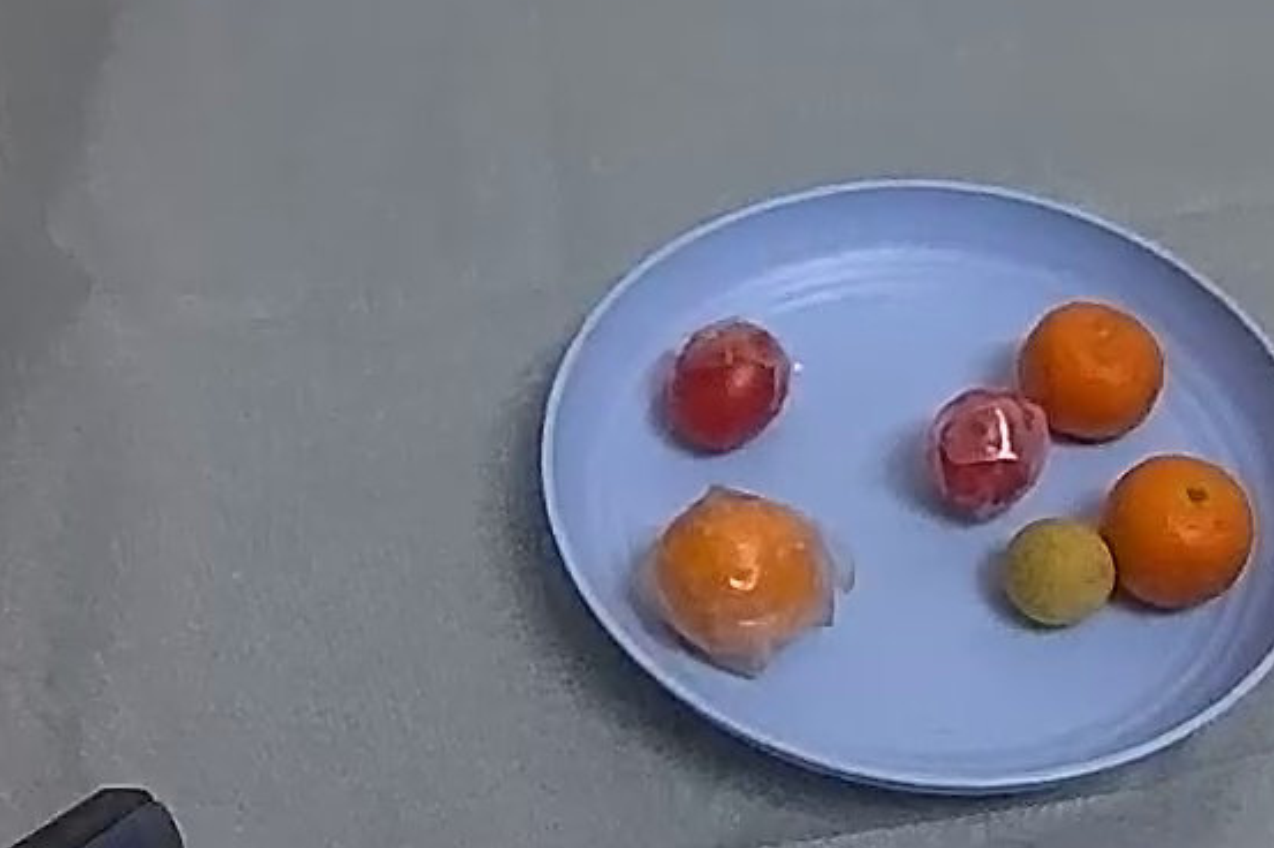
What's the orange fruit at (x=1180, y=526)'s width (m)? 0.036m.
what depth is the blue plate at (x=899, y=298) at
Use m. 0.483m.
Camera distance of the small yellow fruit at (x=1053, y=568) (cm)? 40.6cm.
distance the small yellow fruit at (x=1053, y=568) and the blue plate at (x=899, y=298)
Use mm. 107mm.
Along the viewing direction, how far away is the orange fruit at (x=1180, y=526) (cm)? 40.5cm.
